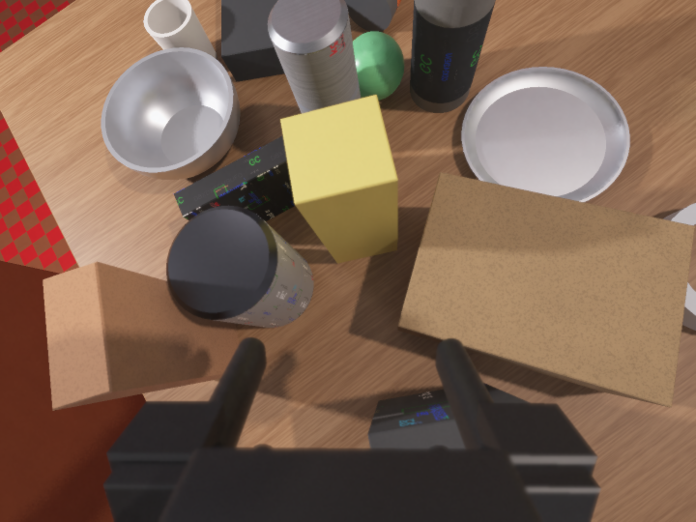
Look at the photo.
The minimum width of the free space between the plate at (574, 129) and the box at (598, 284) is 1.5cm.
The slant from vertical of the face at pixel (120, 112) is 10 deg.
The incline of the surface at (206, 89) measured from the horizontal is 45 deg.
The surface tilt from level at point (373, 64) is 36 deg.
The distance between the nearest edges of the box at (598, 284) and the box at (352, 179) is 1.9cm.
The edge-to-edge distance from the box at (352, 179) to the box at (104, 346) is 10.4cm.
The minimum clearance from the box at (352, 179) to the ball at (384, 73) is 8.9cm.
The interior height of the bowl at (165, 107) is 4.5cm.
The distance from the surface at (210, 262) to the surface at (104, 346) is 7.2cm.
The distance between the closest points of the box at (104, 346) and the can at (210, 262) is 0.6cm.
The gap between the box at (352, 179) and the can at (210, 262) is 2.4cm.
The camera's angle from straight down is 15 deg.
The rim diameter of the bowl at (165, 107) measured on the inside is 12.1cm.
